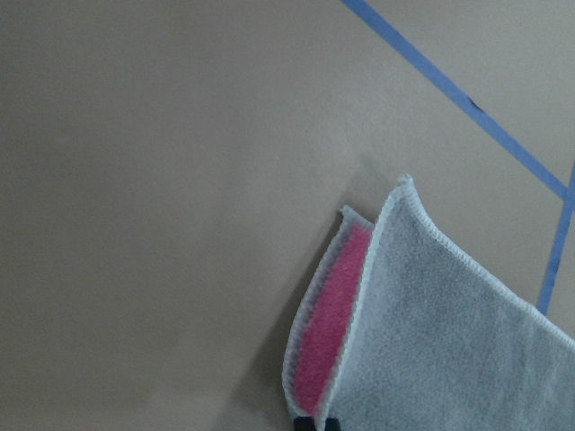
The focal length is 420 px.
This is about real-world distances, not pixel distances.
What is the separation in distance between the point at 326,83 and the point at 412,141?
65mm

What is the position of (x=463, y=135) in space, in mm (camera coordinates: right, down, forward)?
(115, -54, 274)

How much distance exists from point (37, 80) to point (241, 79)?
0.294 ft

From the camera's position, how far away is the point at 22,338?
16.2cm

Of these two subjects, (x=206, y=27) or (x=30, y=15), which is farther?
(x=206, y=27)

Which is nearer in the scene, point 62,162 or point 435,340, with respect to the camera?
point 62,162

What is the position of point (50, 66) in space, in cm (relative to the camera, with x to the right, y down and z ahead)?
(-9.9, -6.3, 17.4)

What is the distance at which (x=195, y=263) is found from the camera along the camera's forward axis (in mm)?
192

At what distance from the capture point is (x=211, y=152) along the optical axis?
7.90 inches

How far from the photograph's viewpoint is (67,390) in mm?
166

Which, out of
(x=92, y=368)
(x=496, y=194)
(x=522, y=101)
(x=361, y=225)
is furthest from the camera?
(x=522, y=101)

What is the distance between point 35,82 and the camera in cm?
17.1

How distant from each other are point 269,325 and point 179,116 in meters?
0.108

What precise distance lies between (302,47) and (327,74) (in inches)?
0.79

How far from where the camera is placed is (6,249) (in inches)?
6.41

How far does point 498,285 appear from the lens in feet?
0.799

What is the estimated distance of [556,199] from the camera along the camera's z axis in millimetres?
308

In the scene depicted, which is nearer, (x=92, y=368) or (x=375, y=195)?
(x=92, y=368)

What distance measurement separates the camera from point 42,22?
0.571 feet

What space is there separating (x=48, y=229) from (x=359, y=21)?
0.199 metres

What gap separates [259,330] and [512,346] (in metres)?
0.155

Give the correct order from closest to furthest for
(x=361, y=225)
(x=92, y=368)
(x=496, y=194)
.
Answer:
(x=92, y=368) → (x=361, y=225) → (x=496, y=194)

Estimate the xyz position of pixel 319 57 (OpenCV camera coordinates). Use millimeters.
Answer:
(18, -88, 229)
